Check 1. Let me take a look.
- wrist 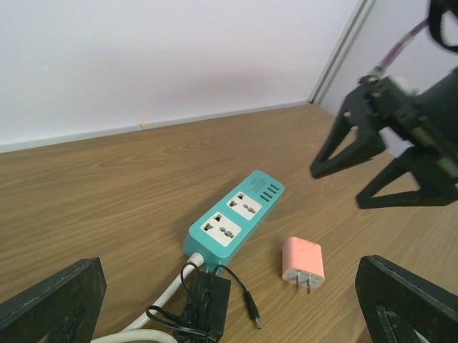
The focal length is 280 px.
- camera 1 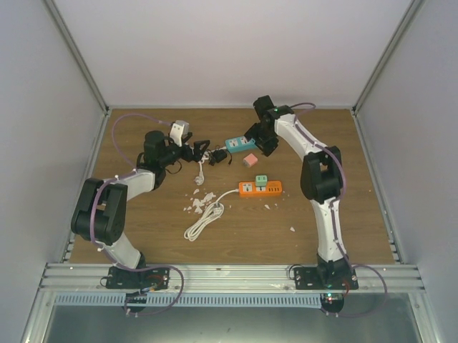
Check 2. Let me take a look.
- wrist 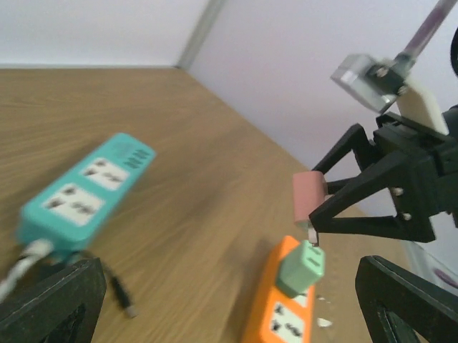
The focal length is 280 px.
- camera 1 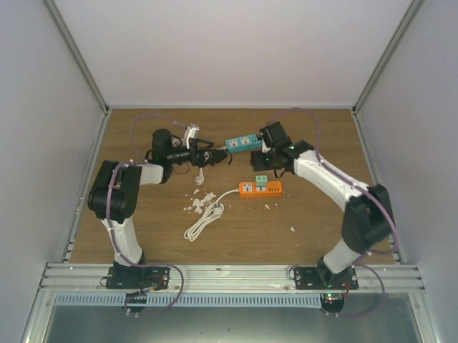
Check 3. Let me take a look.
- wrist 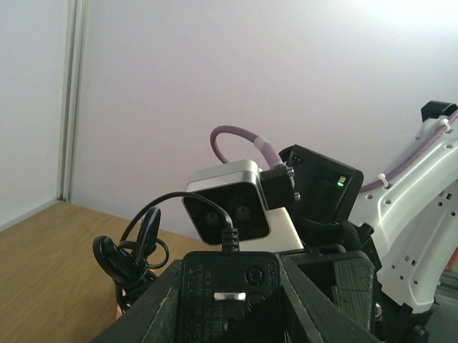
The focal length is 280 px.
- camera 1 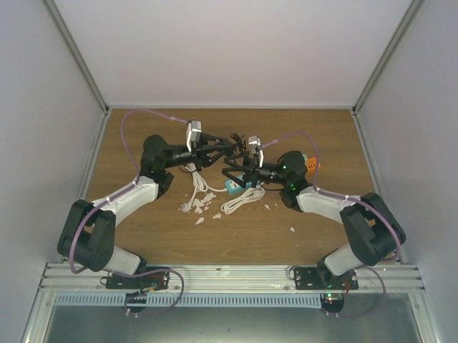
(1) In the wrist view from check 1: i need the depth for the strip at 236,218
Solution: 31.1 centimetres
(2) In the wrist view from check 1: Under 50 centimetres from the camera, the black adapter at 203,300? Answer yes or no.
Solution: Yes
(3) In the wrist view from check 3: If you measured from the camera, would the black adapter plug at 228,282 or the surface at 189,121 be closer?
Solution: The black adapter plug at 228,282
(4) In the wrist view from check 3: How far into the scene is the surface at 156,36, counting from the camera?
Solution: 65.2 centimetres
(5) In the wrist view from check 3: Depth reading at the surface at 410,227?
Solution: 40.7 centimetres
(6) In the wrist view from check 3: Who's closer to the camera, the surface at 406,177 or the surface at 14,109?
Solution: The surface at 406,177
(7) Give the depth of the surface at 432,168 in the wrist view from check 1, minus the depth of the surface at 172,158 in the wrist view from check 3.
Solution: -50.7 centimetres
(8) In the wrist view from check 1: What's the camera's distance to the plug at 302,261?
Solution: 29.7 centimetres
